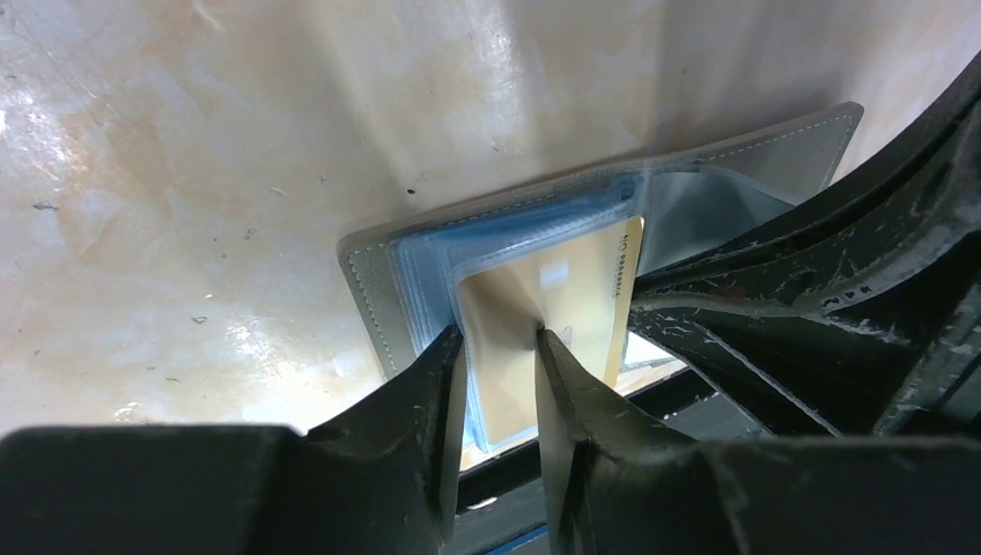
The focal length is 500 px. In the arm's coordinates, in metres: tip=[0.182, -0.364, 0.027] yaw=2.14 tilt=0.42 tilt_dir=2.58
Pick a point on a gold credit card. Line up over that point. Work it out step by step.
Gold credit card: at (560, 289)
Going straight down, the gripper lands at: (496, 337)
Error right in the picture: about 0.018 m
Error up in the picture: about 0.016 m
Picture right, in the arm's axes = (cos(yaw), sin(yaw)) = (cos(2.14), sin(2.14)) = (-0.539, 0.842)
Picture up, in the arm's axes = (-sin(yaw), cos(yaw)) = (-0.842, -0.539)
Move = error right * picture right + error up * picture up = 0.018 * (-0.539, 0.842) + 0.016 * (-0.842, -0.539) = (-0.023, 0.007) m
Target = tip + move = (0.182, -0.364) + (-0.023, 0.007) = (0.159, -0.357) m
Distance to move = sqrt((-0.023)^2 + 0.007^2) = 0.024 m
Lined up before moving (within 0.02 m)? 0.024 >= 0.02, so no
